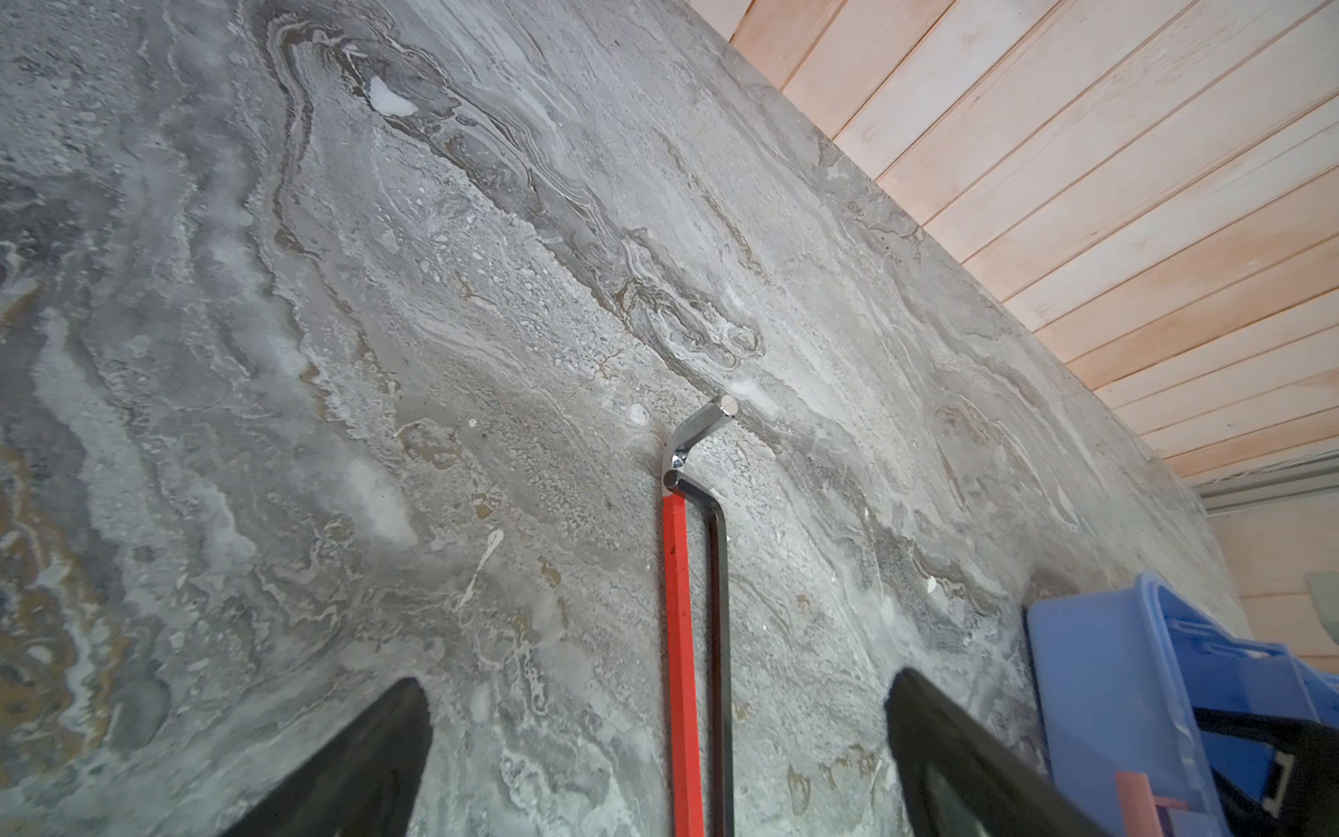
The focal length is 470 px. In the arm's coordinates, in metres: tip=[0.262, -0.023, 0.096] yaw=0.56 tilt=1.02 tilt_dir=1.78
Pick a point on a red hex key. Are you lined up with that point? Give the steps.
Red hex key: at (681, 616)
Going straight down, the gripper lands at: (529, 696)
Error right in the picture: about 0.056 m
Error up in the picture: about 0.026 m
Picture right, in the arm's axes = (cos(yaw), sin(yaw)) = (cos(0.56), sin(0.56)) = (0.847, 0.531)
Picture up, in the arm's axes = (-sin(yaw), cos(yaw)) = (-0.531, 0.847)
Move = error right * picture right + error up * picture up = 0.056 * (0.847, 0.531) + 0.026 * (-0.531, 0.847) = (0.034, 0.052) m
Target = tip + move = (0.262, -0.023) + (0.034, 0.052) = (0.296, 0.029) m
Distance to move = sqrt(0.034^2 + 0.052^2) = 0.062 m
Lined up (within 0.02 m)? 0.062 >= 0.02, so no
